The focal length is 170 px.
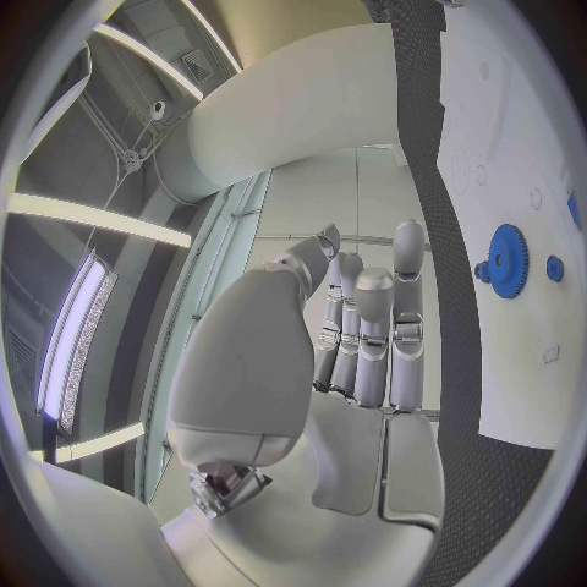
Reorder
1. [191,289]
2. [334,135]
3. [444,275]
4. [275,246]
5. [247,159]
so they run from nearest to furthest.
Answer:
[444,275]
[334,135]
[247,159]
[275,246]
[191,289]

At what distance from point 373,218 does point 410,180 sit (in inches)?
20.01

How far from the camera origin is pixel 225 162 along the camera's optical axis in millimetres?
1140

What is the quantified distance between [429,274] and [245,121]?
4.947ft

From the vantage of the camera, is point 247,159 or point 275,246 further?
point 275,246

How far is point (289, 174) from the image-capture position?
1.564m

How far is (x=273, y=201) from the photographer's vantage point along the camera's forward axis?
1.536 meters

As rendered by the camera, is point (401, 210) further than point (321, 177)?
No

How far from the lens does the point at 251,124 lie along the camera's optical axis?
34.41 inches

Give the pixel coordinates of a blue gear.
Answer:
(505,261)

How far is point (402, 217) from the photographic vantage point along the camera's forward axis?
1.083 m

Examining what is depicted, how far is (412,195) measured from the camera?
3.597 ft

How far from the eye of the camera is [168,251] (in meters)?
1.634

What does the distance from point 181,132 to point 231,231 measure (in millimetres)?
1048

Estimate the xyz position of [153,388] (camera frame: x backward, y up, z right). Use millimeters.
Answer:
(-1569, -967, -1838)

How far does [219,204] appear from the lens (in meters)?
1.691

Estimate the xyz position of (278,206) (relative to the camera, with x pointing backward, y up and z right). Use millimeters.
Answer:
(-1501, 678, -167)

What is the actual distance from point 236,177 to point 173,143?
2.483 feet
